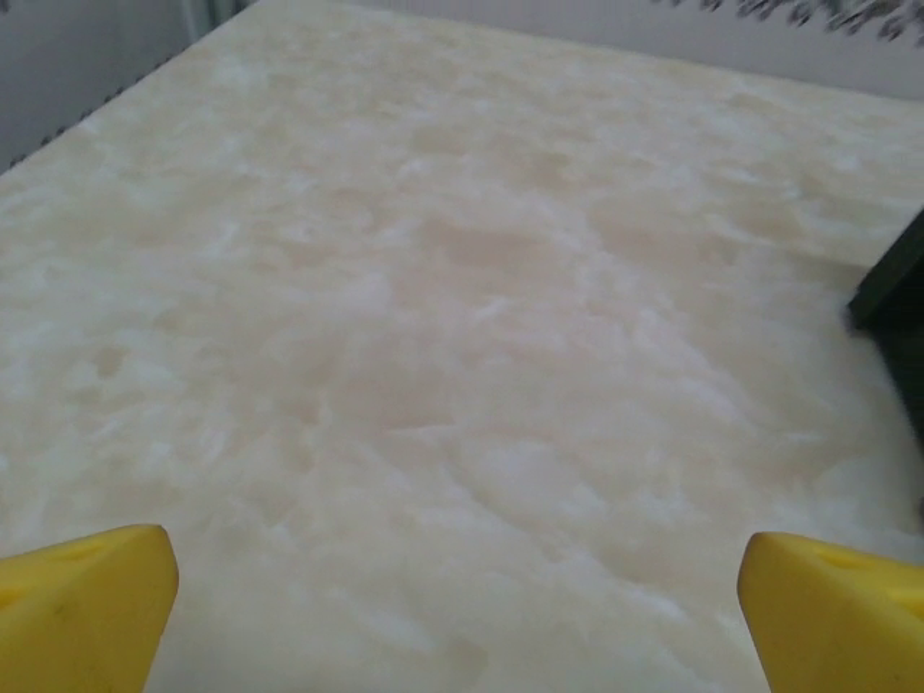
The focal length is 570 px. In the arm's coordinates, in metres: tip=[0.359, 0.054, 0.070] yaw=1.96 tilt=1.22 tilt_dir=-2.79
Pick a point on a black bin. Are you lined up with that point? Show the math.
Black bin: pixel (897, 298)
Where the gripper would land, going straight down: (426, 663)
Offset right in the image ≈ 0.171 m
Offset up in the image ≈ 0.123 m
Image right, in the arm's axes = (cos(yaw), sin(yaw)) = (cos(1.96), sin(1.96)) = (-0.379, 0.925)
Image up, in the arm's axes = (-sin(yaw), cos(yaw)) = (-0.925, -0.379)
Move = offset right × image right + offset up × image up = 0.171 × (-0.379, 0.925) + 0.123 × (-0.925, -0.379) = (-0.179, 0.112) m
Goal = tip + move = (0.359, 0.054) + (-0.179, 0.112) = (0.180, 0.166) m
Length of the move = √((-0.179)² + 0.112²) = 0.211 m
Lined up (within 0.02 m)? 0.211 ≥ 0.02, so no
